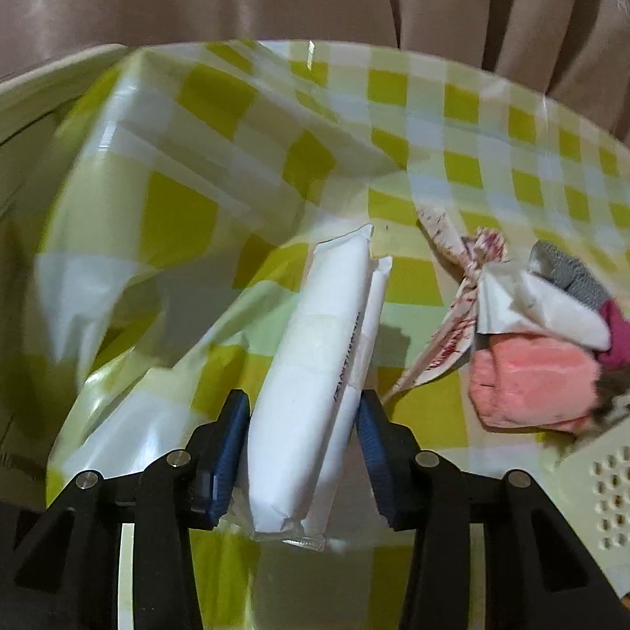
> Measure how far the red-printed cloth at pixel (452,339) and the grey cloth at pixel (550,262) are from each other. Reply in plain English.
Just about 5.3 inches.
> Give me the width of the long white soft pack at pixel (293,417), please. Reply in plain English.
I'd say 1.0 inches.
